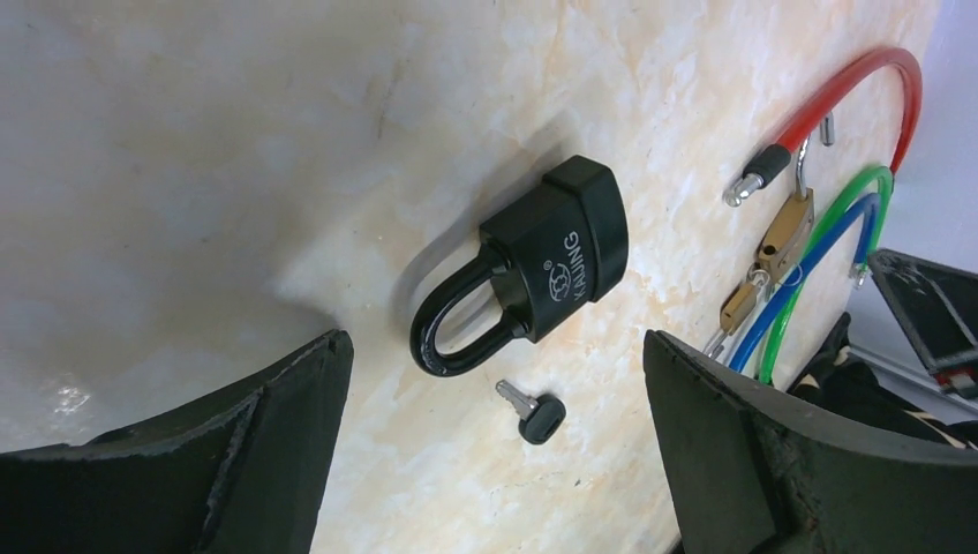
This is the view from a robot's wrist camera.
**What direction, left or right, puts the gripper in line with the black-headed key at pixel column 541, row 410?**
right

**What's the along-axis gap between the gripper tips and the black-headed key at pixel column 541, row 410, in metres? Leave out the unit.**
0.028

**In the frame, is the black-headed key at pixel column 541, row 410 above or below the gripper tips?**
below

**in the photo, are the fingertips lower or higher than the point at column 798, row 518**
higher

